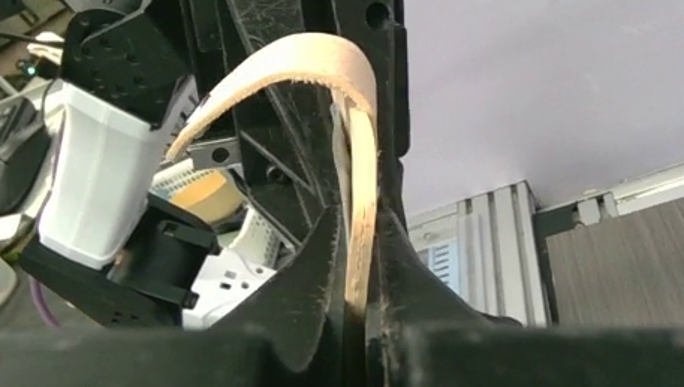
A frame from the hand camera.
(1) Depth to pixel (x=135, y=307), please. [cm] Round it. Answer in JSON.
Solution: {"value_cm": 47}
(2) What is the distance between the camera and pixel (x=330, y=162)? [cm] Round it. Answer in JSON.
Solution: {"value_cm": 17}
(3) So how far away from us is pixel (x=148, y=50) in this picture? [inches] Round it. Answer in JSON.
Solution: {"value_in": 12}
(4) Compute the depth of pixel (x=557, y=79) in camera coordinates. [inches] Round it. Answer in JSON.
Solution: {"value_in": 27}
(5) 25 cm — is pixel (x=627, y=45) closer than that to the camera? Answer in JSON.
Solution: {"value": false}
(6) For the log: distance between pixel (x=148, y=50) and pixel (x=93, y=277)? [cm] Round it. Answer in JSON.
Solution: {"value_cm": 22}
